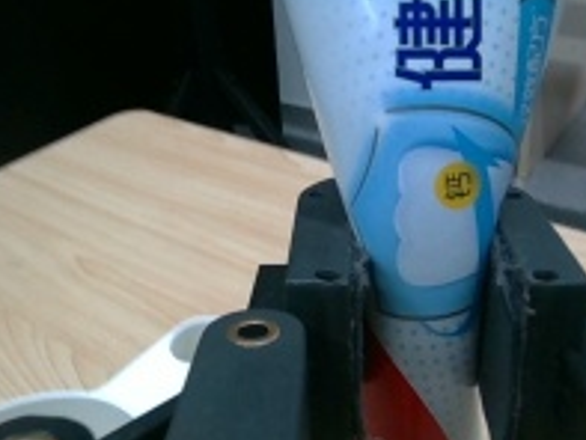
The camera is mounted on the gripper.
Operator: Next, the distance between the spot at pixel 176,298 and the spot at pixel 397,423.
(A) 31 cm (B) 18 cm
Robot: A
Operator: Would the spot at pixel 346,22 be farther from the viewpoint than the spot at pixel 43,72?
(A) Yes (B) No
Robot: B
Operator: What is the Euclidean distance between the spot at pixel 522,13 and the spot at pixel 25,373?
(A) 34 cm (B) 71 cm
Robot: A
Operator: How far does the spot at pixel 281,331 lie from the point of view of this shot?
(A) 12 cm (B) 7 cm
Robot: B
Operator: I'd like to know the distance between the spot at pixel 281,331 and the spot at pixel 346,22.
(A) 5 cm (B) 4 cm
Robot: B
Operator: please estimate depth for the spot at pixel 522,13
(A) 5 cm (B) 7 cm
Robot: B
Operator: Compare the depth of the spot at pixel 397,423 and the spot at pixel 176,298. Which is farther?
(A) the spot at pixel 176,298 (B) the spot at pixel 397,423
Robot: A
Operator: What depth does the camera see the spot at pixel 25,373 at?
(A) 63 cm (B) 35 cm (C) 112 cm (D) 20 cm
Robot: B
